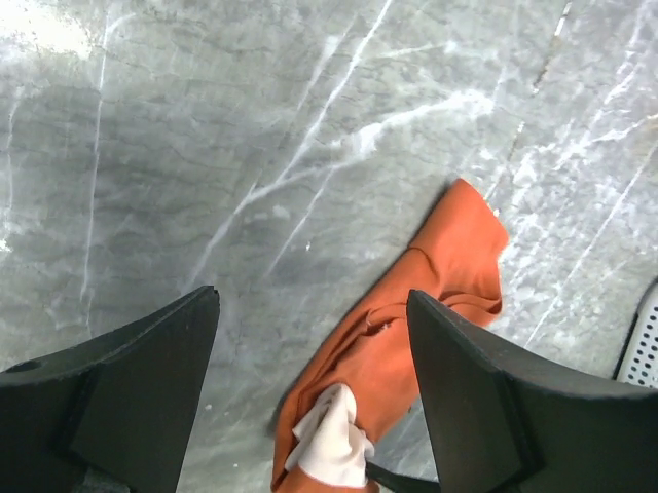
Query: sideways offset the orange cloth at pixel (448,262) vs gripper
(Unit: inches) Use a full sentence.
Result: For the fingers to line up with the orange cloth at pixel (448,262), the hand should shift 3.0 inches to the right.
Query: How far in the gripper's pointing direction does the orange cloth at pixel (448,262) lie beyond the fingertips? (Unit: inches) Use a full sentence.
Result: Only counting the approach direction, the orange cloth at pixel (448,262) is forward of the fingertip plane by 2.5 inches.
